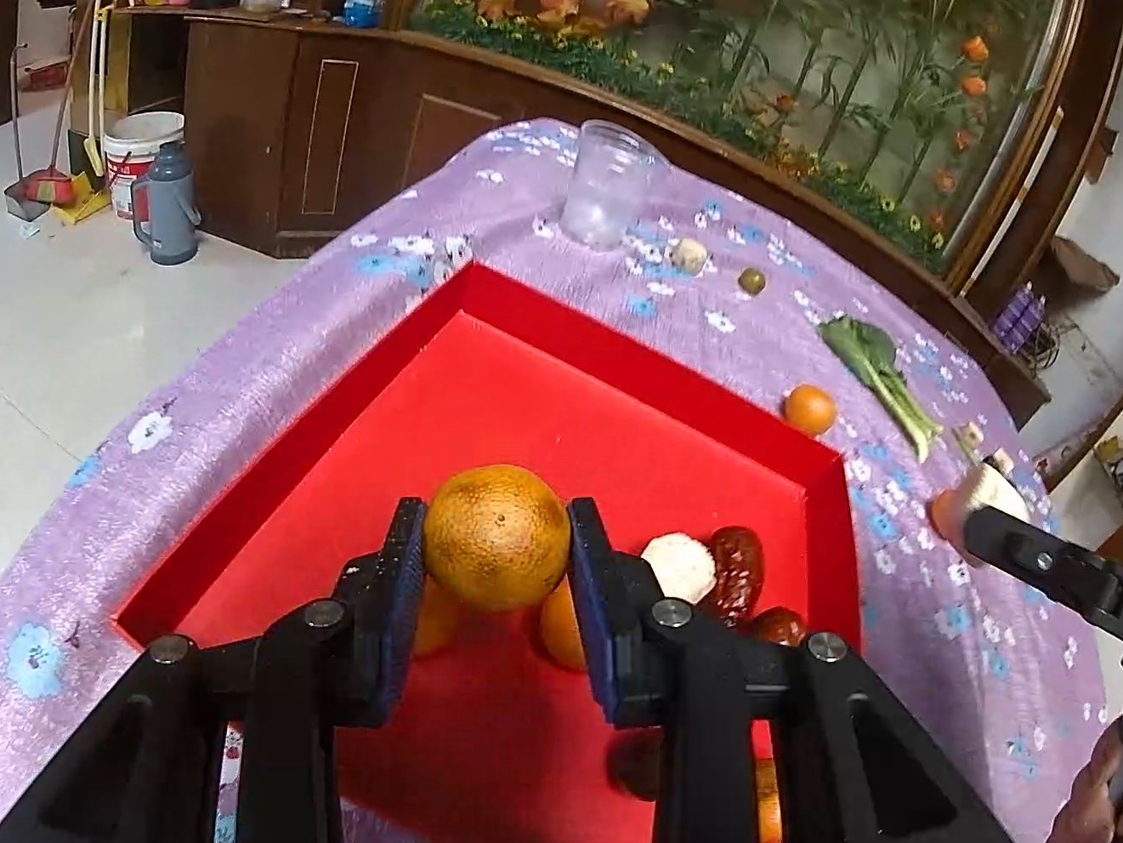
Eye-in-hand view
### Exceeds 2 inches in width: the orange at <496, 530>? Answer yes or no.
no

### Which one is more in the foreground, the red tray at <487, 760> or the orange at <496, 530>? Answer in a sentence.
For the red tray at <487, 760> versus the orange at <496, 530>, closer to the camera is the orange.

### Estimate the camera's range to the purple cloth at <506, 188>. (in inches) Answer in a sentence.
The purple cloth at <506, 188> is at a depth of 16.4 inches.

